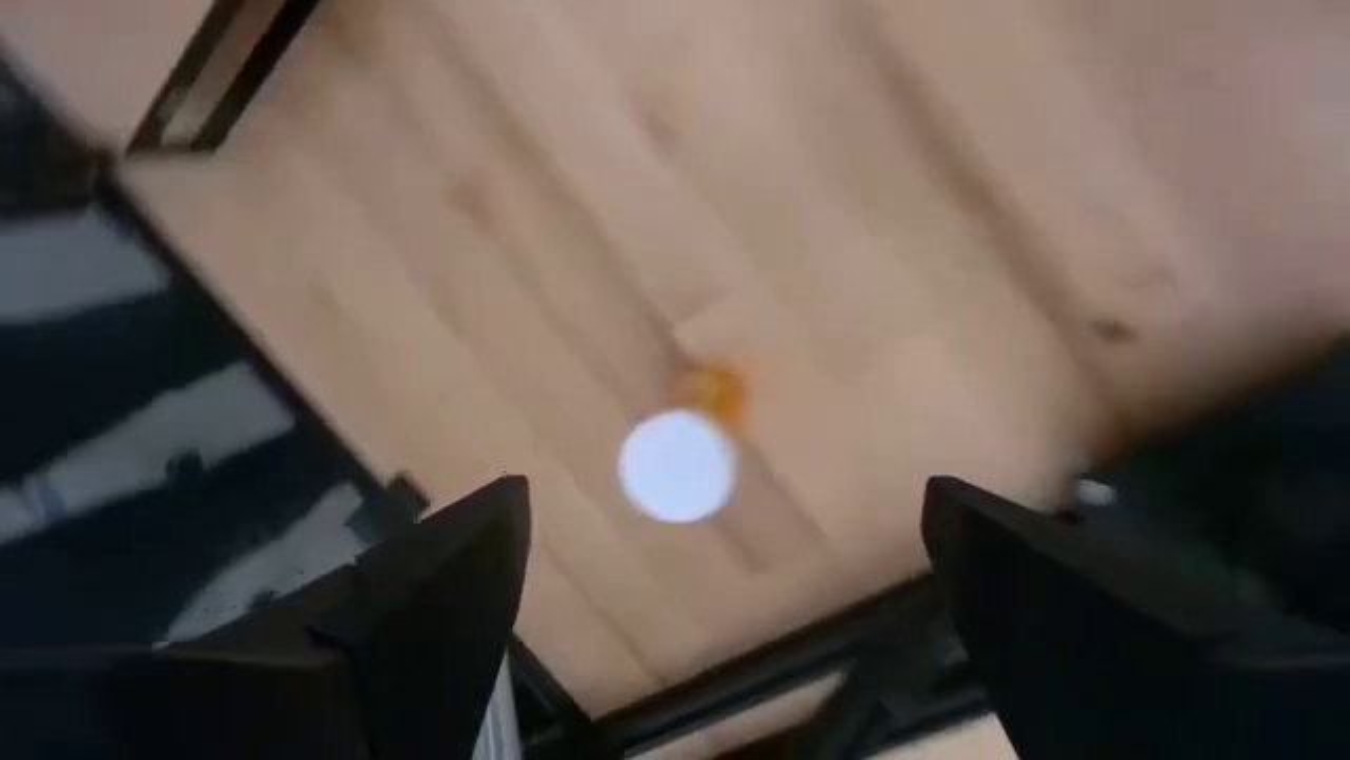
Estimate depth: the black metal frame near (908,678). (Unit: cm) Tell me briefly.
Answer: Close to 28.4 centimetres.
